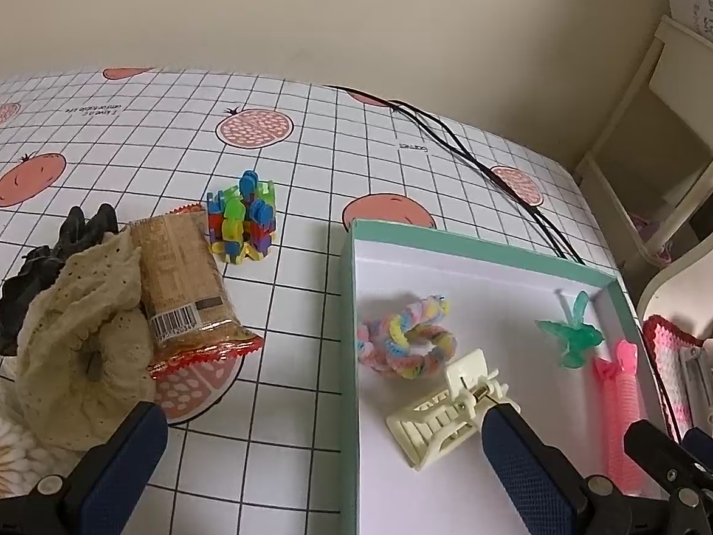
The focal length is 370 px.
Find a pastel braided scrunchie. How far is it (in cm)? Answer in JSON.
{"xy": [386, 341], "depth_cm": 16.8}
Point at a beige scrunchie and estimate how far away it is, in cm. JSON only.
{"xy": [86, 338], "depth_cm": 13.9}
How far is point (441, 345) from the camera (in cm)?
17.0
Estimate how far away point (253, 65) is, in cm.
40.3
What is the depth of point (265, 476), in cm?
15.0
